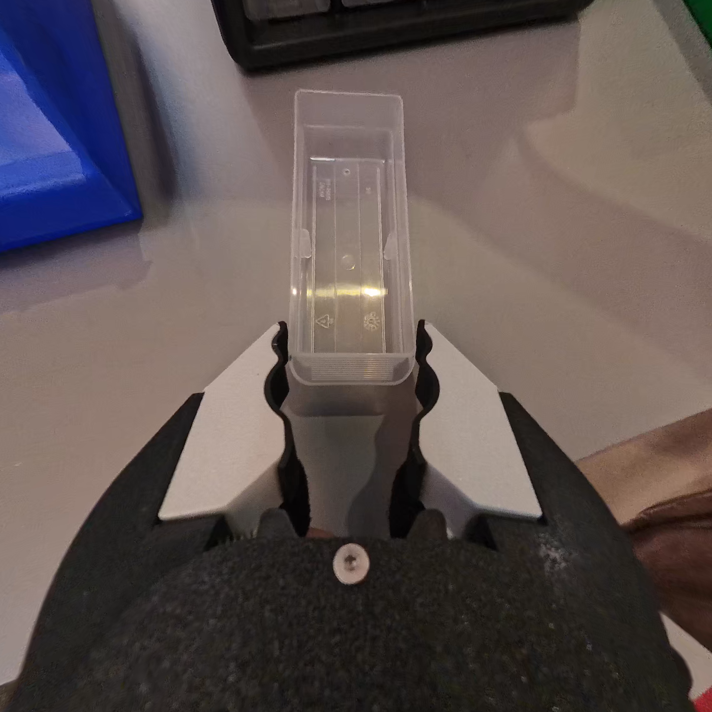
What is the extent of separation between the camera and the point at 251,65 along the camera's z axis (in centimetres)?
19.2

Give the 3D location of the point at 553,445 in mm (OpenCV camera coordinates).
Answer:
(50, 23, 75)

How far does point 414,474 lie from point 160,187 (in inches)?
8.50

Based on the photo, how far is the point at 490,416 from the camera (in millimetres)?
84

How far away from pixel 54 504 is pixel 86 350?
77 mm

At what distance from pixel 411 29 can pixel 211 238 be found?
0.194 metres

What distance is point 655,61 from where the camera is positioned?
0.228m

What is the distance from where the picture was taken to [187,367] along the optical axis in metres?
0.162

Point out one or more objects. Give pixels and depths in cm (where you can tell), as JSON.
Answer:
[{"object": "black cabinet", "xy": [385, 42], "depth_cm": 20.2}, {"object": "brown sleeve", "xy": [662, 501], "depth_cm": 21.6}, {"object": "blue bin", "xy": [58, 135]}, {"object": "pale table", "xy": [154, 366], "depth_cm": 16.1}, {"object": "clear plastic drawer", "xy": [348, 239]}]

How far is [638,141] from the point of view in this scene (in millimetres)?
212

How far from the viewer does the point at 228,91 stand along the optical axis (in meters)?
0.198

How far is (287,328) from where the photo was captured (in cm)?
13.2

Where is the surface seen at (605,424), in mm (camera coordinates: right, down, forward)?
(143, 39, 171)

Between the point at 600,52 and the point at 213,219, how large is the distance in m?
0.311

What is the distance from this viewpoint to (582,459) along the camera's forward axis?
167 mm

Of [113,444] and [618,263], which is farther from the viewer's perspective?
[618,263]

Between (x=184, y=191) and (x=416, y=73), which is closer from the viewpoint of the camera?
(x=184, y=191)

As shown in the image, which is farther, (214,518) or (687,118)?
(687,118)
